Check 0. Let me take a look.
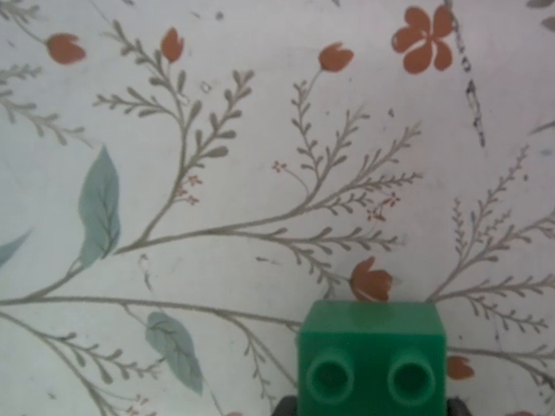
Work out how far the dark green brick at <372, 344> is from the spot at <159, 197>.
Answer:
6.7 cm
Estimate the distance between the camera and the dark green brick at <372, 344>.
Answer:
7.8 cm
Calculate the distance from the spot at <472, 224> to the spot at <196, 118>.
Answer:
7.7 cm
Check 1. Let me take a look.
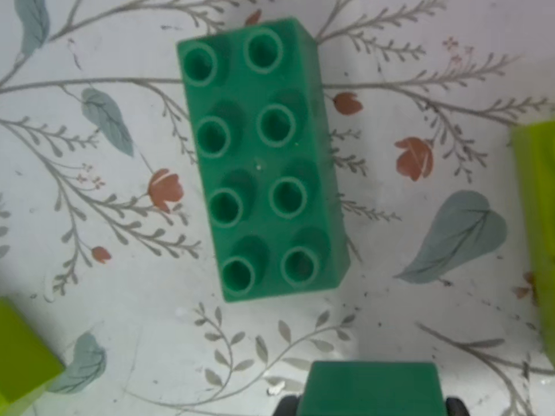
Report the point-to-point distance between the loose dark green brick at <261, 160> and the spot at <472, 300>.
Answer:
7.1 cm
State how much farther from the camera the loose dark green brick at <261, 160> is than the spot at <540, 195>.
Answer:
2.4 cm
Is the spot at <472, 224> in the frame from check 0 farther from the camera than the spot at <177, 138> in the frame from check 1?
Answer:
no
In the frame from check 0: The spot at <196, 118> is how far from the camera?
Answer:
10.8 cm
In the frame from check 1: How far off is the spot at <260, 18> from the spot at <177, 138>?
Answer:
4.2 cm
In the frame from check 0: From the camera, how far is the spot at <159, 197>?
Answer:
11.2 cm
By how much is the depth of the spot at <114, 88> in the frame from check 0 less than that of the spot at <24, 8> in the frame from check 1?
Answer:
2.8 cm
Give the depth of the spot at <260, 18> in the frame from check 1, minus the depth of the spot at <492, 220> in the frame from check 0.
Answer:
2.6 cm
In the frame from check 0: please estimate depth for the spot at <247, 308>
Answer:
10.8 cm
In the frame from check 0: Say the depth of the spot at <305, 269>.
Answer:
10.3 cm
